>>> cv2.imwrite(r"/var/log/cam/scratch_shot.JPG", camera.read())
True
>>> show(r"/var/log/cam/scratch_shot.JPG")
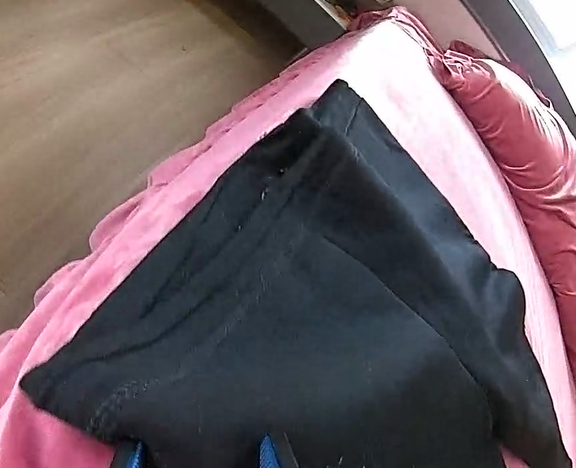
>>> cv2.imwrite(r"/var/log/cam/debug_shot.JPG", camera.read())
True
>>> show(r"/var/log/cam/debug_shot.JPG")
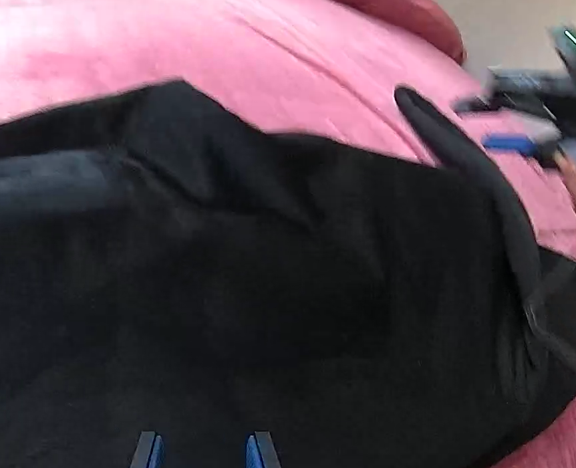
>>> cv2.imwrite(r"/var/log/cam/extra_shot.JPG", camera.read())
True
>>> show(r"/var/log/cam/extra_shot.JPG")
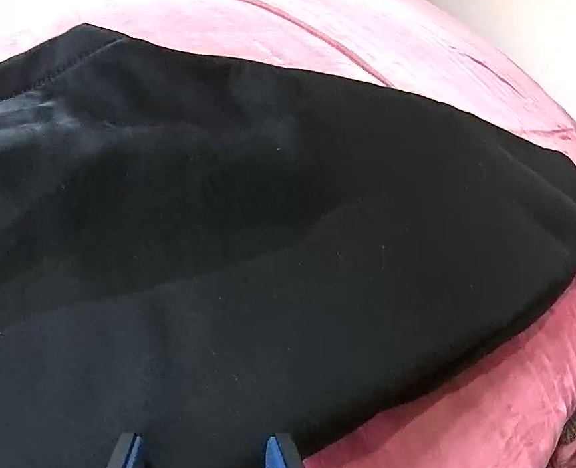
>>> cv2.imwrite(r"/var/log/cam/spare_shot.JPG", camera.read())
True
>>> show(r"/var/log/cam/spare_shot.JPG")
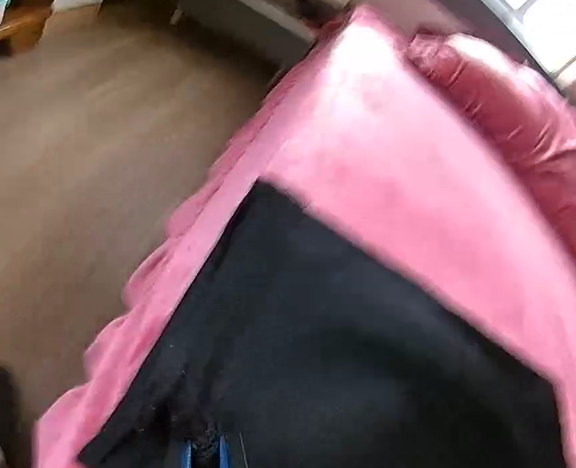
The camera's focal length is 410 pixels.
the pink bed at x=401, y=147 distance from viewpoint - 51.7 cm
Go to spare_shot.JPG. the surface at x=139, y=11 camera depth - 142.6 cm
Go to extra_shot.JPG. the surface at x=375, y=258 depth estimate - 19.4 cm
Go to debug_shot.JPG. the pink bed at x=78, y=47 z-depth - 30.9 cm
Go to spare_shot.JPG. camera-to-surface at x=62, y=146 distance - 79.2 cm
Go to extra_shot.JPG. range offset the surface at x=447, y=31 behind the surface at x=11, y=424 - 75.4 cm
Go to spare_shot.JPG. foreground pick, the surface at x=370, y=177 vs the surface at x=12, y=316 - the surface at x=370, y=177
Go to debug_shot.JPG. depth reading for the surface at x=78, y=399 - 12.6 cm
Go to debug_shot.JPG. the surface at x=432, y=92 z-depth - 69.8 cm
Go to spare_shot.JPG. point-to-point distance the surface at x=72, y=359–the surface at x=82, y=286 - 13.4 cm
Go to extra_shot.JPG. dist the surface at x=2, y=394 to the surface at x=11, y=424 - 1.1 cm
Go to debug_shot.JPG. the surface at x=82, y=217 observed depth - 17.3 cm
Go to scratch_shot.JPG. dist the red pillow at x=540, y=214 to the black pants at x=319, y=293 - 110.6 cm
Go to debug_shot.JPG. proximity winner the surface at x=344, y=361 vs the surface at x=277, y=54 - the surface at x=344, y=361
